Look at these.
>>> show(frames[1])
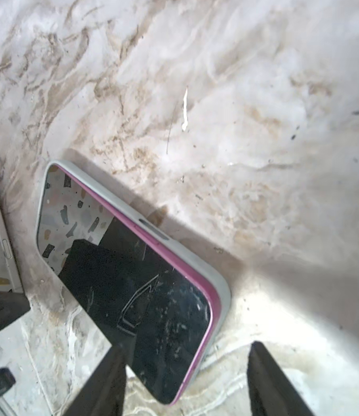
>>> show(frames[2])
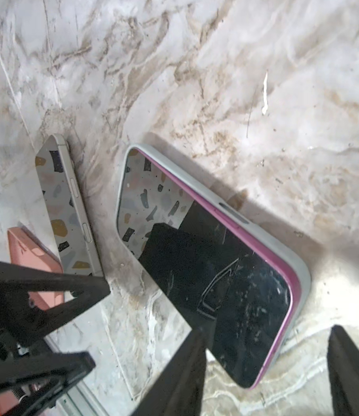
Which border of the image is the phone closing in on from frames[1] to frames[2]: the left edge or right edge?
right edge
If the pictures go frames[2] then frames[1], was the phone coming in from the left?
no
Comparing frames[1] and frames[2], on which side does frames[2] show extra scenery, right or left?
left
